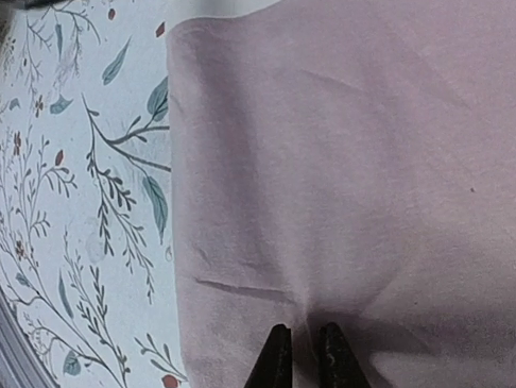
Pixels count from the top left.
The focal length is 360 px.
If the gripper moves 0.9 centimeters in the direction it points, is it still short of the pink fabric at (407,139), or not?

Yes

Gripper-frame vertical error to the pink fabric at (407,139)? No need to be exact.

Up by 5 centimeters

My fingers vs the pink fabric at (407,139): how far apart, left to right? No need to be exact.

Right by 3 centimeters

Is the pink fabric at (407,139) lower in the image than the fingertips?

No

